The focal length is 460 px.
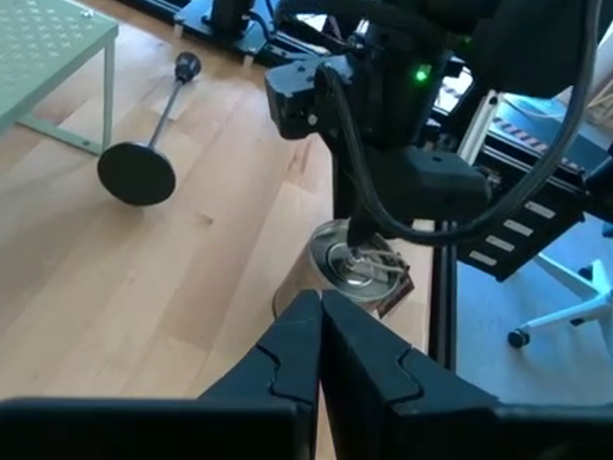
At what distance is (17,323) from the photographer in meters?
0.318

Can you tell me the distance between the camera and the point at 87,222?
39.1 cm

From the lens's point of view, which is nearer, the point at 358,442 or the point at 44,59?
the point at 358,442

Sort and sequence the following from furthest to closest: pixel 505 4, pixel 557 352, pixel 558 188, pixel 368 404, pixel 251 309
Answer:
pixel 557 352, pixel 558 188, pixel 251 309, pixel 505 4, pixel 368 404

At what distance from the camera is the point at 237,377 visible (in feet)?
0.208

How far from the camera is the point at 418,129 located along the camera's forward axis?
298mm

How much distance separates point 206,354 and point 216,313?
0.038 meters

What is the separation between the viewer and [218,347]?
0.365 meters

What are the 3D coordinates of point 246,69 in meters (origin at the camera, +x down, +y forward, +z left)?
(-0.227, 0.636, 0.086)

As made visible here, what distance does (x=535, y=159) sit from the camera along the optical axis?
0.714 m

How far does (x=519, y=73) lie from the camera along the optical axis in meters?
0.216

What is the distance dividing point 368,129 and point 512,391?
59.17 inches

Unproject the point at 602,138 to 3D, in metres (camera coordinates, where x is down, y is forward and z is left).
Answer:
(-0.606, 3.115, -1.942)

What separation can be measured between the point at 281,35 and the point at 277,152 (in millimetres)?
250

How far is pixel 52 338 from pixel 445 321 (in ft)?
1.180

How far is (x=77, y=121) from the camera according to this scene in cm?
46.3

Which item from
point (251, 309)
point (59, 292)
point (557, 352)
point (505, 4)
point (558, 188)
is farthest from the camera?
point (557, 352)

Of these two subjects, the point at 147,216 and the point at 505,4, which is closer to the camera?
the point at 505,4

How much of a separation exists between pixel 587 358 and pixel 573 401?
23.4 centimetres

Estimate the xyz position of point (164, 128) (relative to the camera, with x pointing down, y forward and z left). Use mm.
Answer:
(-115, 503, 161)

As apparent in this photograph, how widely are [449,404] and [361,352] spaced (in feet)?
0.058

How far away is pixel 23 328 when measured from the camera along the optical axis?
317mm

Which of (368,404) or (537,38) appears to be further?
(537,38)
